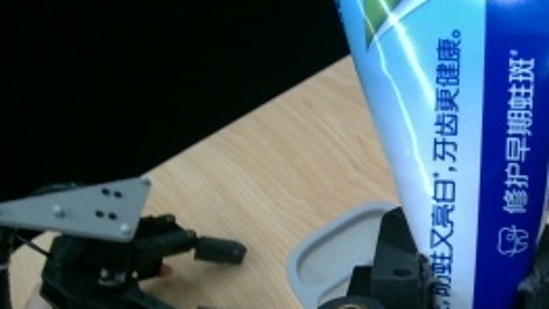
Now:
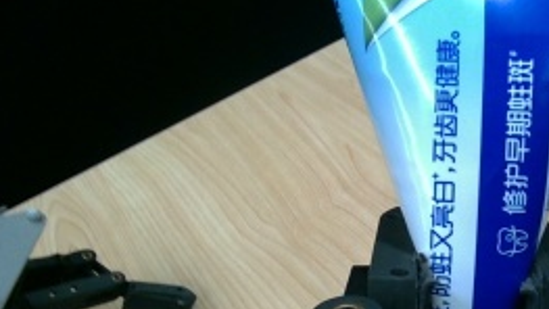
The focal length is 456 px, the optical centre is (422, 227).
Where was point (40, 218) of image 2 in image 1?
[148, 182]
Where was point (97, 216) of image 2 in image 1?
[166, 200]
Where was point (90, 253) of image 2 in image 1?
[172, 217]
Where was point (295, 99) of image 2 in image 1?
[315, 103]
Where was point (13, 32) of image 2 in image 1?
[91, 65]
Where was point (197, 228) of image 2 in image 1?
[244, 204]
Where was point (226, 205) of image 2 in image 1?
[265, 186]
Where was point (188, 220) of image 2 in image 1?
[237, 198]
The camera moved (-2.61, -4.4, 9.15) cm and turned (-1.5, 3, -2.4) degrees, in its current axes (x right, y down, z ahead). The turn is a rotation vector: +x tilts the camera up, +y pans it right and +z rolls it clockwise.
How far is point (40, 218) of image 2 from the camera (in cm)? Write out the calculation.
In image 1: (148, 182)
Lens distortion: small
With the camera's turn undone = (148, 182) rotated by (1.5, -3, 2.4) degrees = (116, 156)
Parallax in x = 116 - 40 = 76 px
Pixels from centre = 116 - 422 = -306 px
Depth = (focal length × move right - pixels from centre × move ahead) / parallax = (456 × (-2.61) - (-306) × 9.15) / 76 = (-1190.16 - (-2799.9)) / 76 = 1609.74 / 76 = 21.2 cm
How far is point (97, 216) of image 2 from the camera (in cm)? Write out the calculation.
In image 1: (166, 200)
Lens distortion: small
With the camera's turn undone = (166, 200) rotated by (1.5, -3, 2.4) degrees = (135, 175)
Parallax in y = 175 - 216 = -41 px
Pixels from centre = 175 - 227 = -52 px
Depth = (focal length × move down - pixels from centre × move ahead) / parallax = (456 × (-4.4) - (-52) × 9.15) / (-41) = (-2006.4 - (-475.8)) / (-41) = -1530.6 / (-41) = 37.3 cm
